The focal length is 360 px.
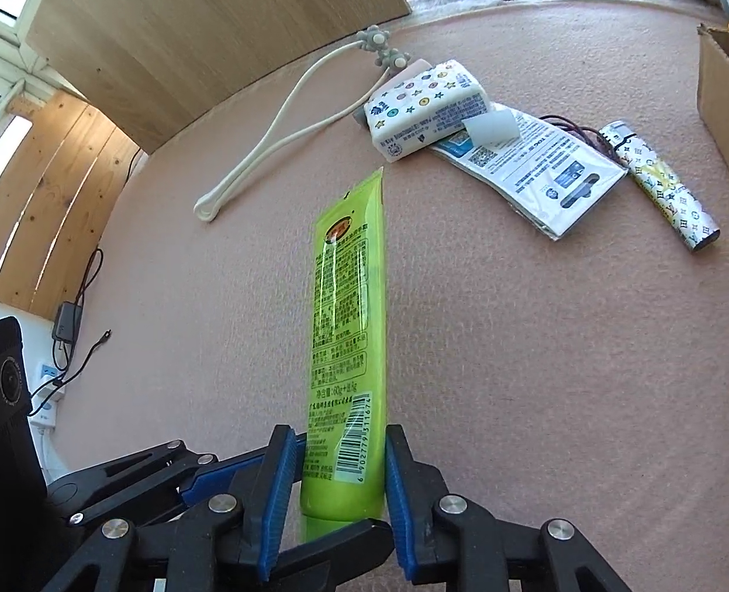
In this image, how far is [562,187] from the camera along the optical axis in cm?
15.1

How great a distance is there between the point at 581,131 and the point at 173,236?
38.6 centimetres

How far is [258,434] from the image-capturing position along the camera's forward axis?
0.644 ft

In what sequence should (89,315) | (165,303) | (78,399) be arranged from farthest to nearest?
(89,315) > (78,399) > (165,303)

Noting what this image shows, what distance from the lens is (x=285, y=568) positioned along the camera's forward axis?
0.230ft

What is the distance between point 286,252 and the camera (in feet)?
0.800

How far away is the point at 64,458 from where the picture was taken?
1.193 feet

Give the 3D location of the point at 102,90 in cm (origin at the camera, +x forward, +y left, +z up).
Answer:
(44.5, 45.2, 39.5)

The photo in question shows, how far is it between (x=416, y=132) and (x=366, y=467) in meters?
0.183

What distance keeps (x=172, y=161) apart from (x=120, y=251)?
162mm

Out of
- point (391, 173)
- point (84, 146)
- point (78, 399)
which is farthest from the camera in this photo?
point (84, 146)

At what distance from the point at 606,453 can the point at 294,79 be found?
443 millimetres

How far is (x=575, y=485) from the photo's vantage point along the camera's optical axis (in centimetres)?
11.0

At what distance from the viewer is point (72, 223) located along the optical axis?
1.708 ft

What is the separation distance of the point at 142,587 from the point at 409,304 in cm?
16.2

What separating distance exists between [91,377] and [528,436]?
19.53 inches

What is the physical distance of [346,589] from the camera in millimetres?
132

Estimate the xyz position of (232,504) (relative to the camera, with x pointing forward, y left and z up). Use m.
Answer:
(0.070, 0.030, -0.048)

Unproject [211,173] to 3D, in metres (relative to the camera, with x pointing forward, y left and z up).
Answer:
(0.370, 0.170, 0.144)

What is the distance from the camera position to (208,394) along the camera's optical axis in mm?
232

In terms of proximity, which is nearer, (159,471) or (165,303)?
(159,471)

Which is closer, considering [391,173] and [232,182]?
[391,173]

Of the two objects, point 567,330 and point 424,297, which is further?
point 424,297
